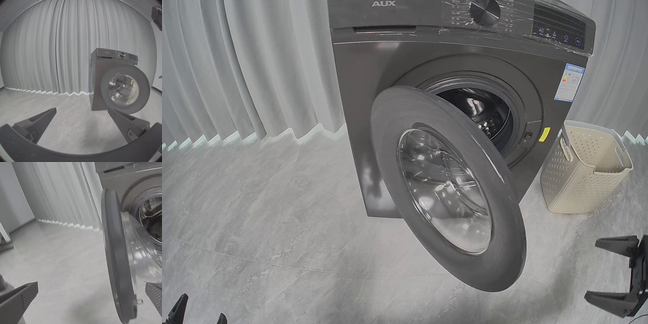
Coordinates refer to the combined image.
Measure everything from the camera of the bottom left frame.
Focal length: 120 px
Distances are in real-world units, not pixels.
Straight-line distance, the spot at pixel (39, 170) to the spot at pixel (88, 246): 1.71 meters.
Straight-line distance, the spot at pixel (82, 251) to the spot at pixel (17, 269): 0.96 meters.
Straight-line distance, the spot at pixel (146, 192) to the spot at pixel (138, 204): 0.07 meters.
